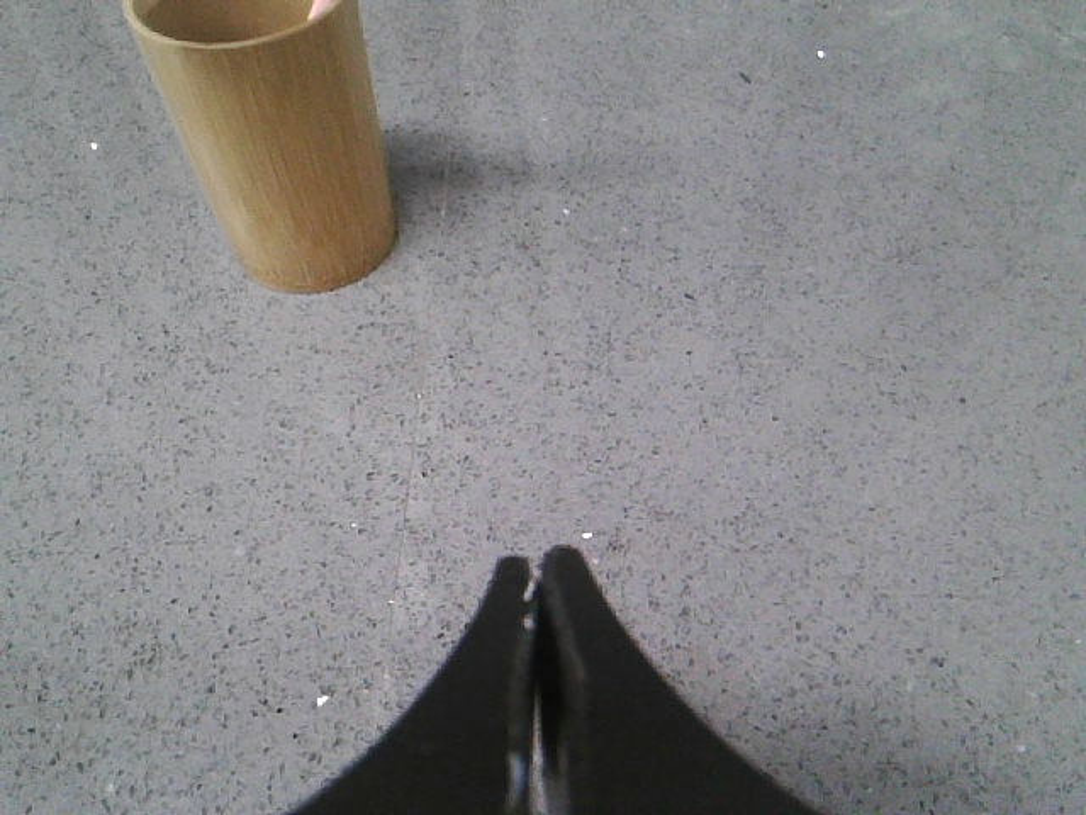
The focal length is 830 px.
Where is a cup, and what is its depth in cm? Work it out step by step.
Pixel: (265, 89)
Endpoints: (187, 152), (378, 118)
Span in the image = sqrt((378 - 187)^2 + (152 - 118)^2) = 194 px
Actual span: about 7.6 cm
Distance = focal length * actual span / span in the image = 830 * 7.6 / 194 = 32.5 cm
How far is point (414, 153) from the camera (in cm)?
45.5
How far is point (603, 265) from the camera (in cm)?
40.9
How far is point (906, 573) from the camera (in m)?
0.320
